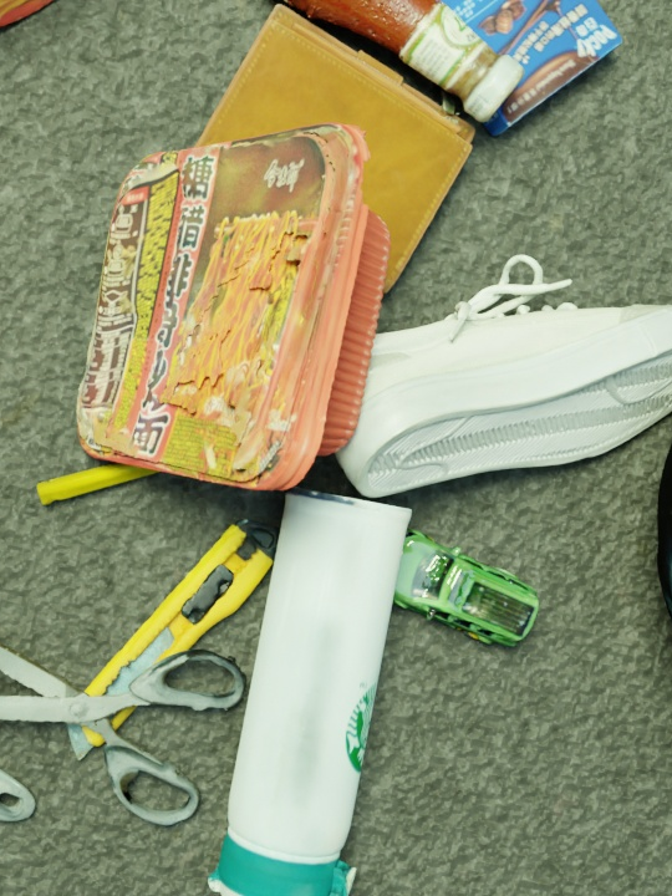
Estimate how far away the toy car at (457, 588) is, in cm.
62.3
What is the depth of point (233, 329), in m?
0.513
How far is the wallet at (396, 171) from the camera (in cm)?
61.4
